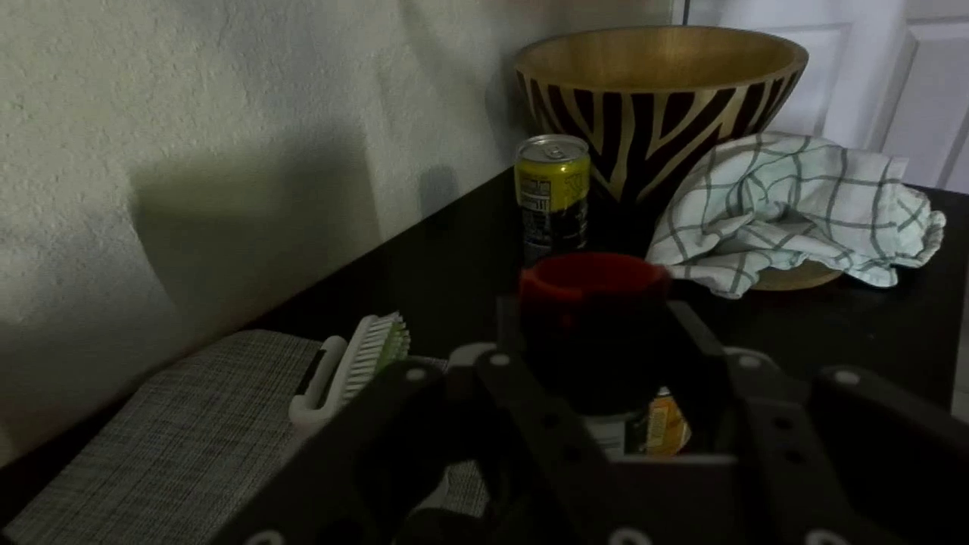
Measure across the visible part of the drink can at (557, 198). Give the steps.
Actual size ≈ 5.3 cm
Endpoints: (517, 202), (586, 196)
Size in the image = √((586 − 517)² + (202 − 196)²) = 69 px
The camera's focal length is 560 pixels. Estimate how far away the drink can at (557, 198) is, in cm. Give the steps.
Distance = focal length × actual size ÷ size in the image = 560 × 5.3 ÷ 69 = 43.0 cm
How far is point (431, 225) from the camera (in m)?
0.656
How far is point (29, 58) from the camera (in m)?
0.336
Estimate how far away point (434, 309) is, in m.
0.513
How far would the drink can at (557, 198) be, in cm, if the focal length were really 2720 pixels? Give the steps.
Distance = focal length × actual size ÷ size in the image = 2720 × 5.3 ÷ 69 = 208.9 cm
